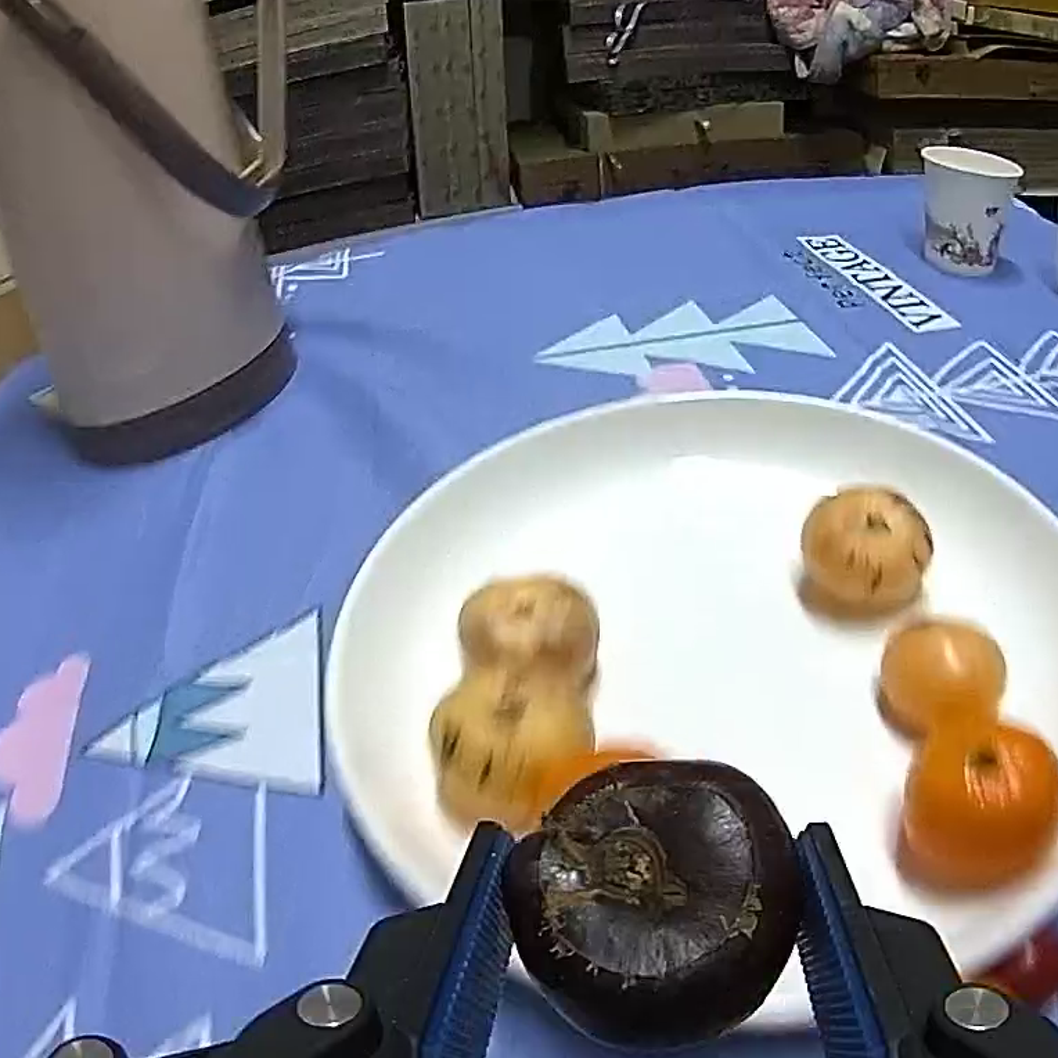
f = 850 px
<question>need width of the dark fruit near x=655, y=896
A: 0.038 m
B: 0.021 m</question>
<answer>A</answer>
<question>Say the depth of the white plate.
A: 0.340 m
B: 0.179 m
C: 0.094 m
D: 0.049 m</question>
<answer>A</answer>
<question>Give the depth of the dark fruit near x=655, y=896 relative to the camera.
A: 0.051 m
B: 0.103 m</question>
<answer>B</answer>
